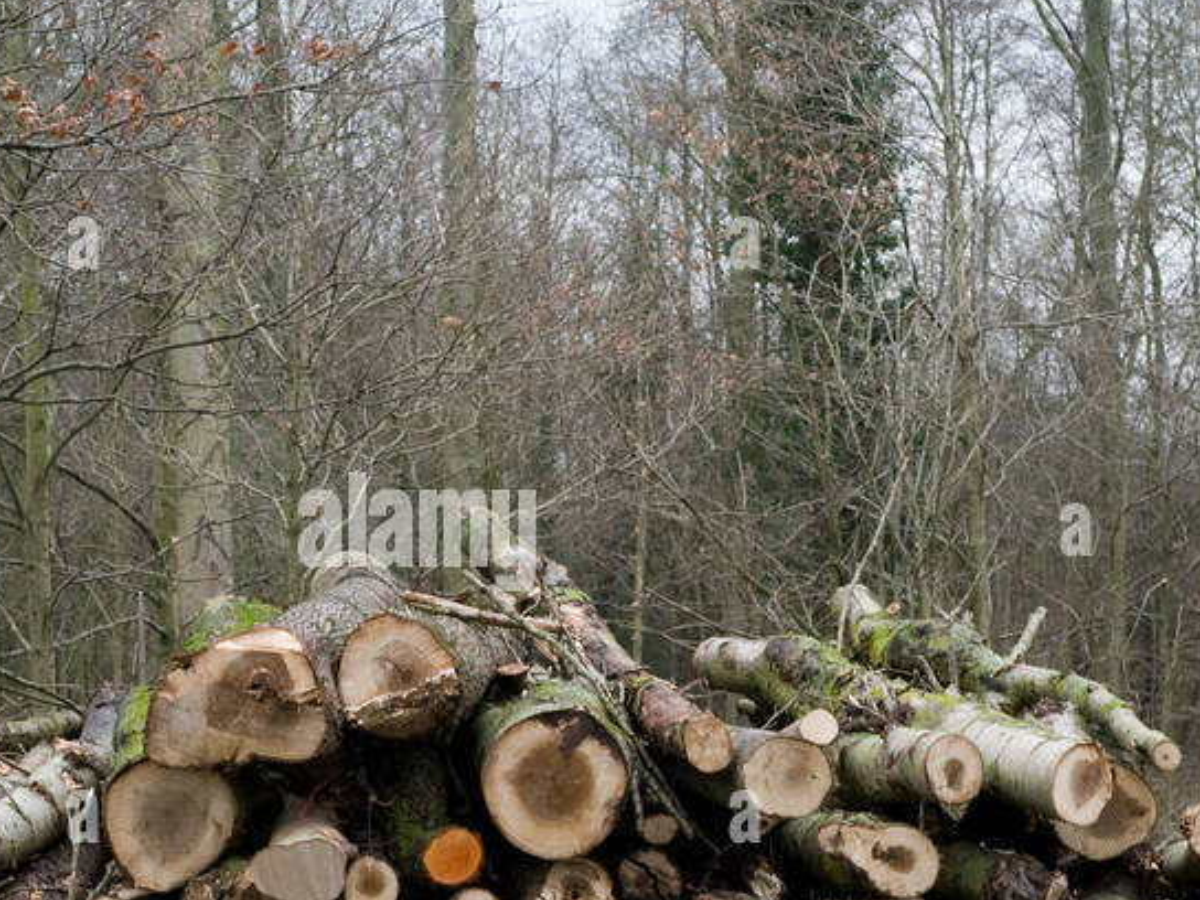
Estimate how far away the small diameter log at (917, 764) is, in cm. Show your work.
Endpoints: (835, 760), (984, 774)
True size: about 34.3 cm
Size in the image = sqrt((984 - 835)^2 + (774 - 760)^2) = 150 px
Focal length: about 2080 px
Distance from the camera = focal length * true size / size in the image = 2080 * 34.3 / 150 = 475.6 cm
